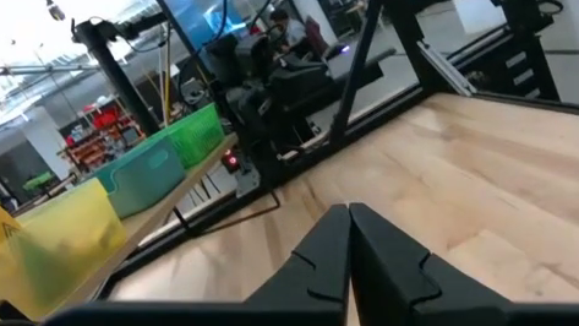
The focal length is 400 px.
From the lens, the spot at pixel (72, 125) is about 15.4 ft away.
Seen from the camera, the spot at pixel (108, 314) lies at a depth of 0.1 ft.
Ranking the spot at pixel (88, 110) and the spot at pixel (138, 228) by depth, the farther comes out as the spot at pixel (88, 110).
